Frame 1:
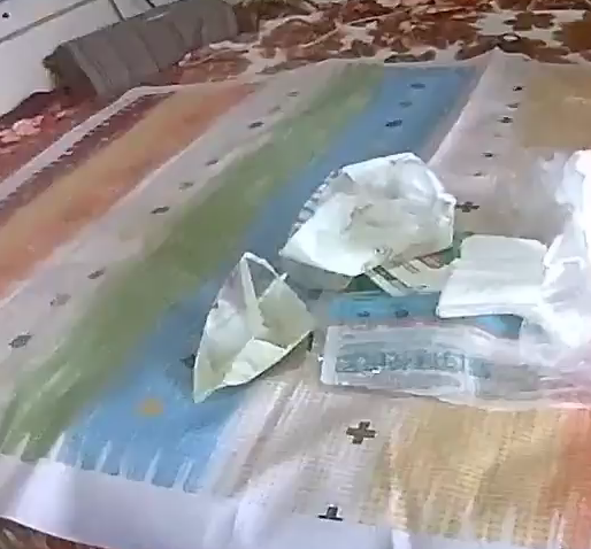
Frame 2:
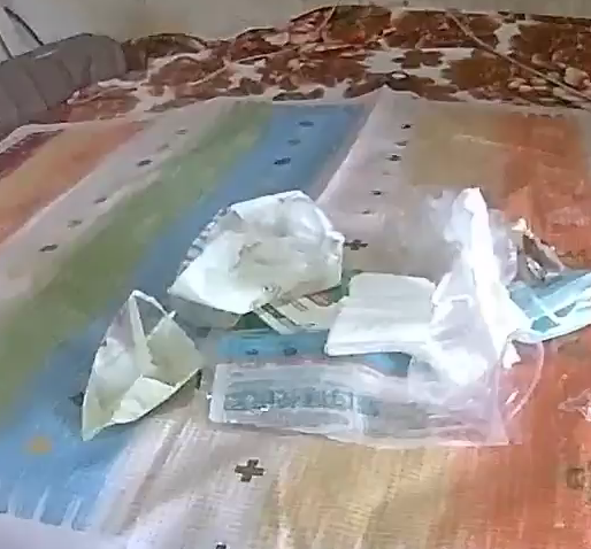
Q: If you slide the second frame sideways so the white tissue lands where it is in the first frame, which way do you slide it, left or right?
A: right
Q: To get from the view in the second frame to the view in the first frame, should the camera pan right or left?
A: left
